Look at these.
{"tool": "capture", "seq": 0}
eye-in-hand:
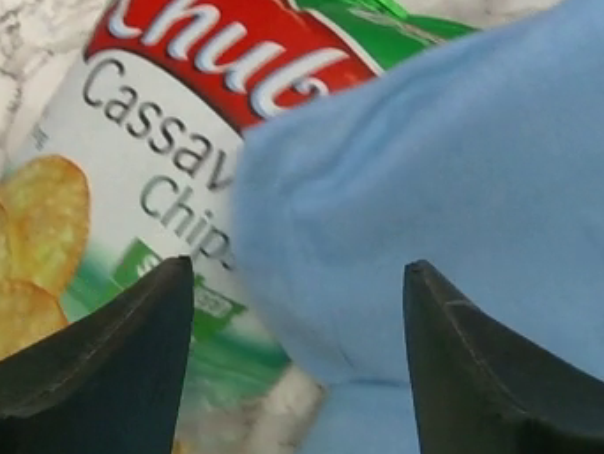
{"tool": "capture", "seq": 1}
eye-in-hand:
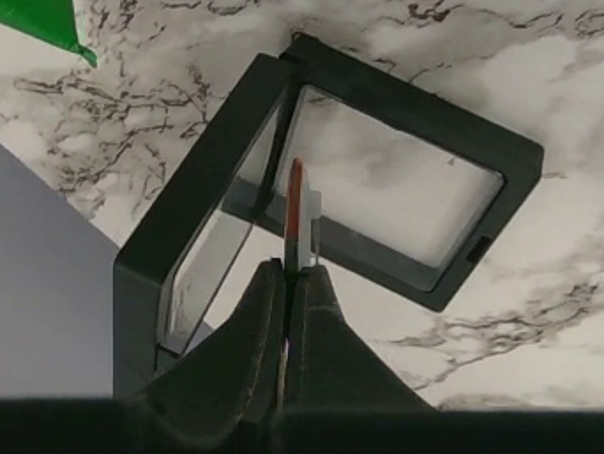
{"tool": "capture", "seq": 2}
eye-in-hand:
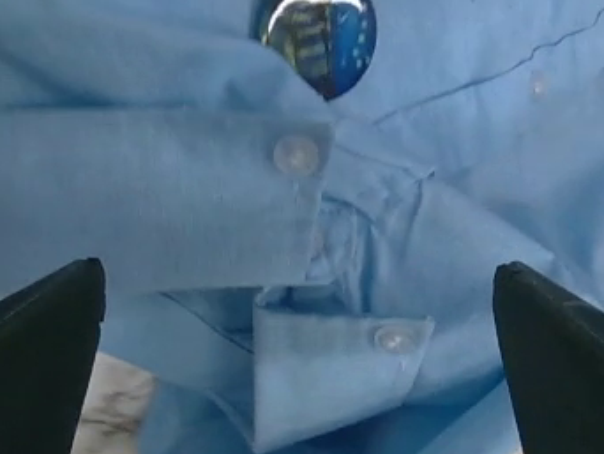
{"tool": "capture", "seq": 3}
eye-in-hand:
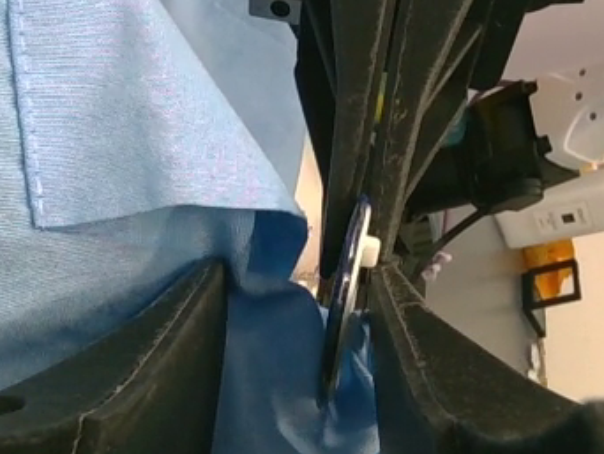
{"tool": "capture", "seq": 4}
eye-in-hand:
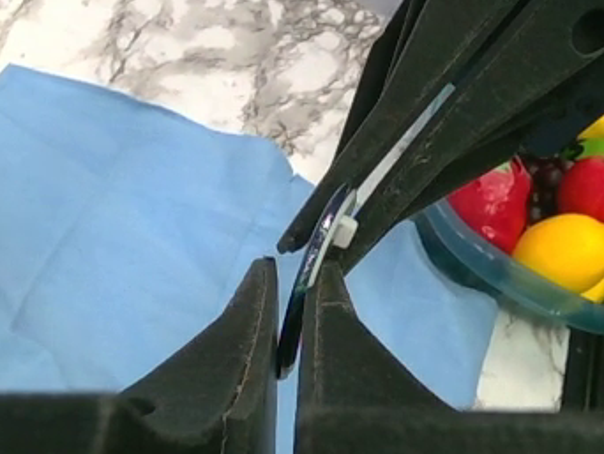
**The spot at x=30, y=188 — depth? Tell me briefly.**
49.1 cm or so.

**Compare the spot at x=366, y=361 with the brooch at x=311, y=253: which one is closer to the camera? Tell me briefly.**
The spot at x=366, y=361 is the nearer one.

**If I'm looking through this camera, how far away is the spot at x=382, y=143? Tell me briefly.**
I'd say 15.0 cm.

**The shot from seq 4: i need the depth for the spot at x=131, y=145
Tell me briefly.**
Roughly 54.9 cm.

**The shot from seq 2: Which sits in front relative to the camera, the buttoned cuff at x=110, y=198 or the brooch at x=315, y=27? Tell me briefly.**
Going with the buttoned cuff.

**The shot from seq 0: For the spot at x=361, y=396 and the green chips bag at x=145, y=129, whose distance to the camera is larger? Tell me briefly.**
The spot at x=361, y=396 sits farther back.

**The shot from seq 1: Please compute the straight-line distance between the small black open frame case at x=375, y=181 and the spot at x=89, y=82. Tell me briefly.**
About 9.8 cm apart.

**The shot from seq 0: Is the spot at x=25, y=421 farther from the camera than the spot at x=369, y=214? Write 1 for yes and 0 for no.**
0

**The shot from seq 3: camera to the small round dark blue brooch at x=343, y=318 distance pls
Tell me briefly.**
Roughly 13.8 cm from the viewpoint.

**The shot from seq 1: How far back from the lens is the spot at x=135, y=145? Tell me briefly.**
It's roughly 23.5 cm from the lens.

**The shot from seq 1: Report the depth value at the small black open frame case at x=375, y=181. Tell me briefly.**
Approximately 19.9 cm.

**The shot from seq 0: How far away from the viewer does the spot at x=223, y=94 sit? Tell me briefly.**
I'd say 22.5 cm.

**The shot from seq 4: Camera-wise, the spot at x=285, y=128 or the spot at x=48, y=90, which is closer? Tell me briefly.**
The spot at x=48, y=90 is nearer.

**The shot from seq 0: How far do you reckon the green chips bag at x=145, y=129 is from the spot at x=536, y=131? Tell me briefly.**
I'd say 12.7 cm.

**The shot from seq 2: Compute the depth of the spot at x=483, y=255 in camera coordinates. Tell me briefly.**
Around 20.8 cm.

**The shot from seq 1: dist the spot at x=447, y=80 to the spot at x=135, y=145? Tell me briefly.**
roughly 11.5 cm

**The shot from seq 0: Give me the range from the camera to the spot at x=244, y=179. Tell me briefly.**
About 21.7 cm.

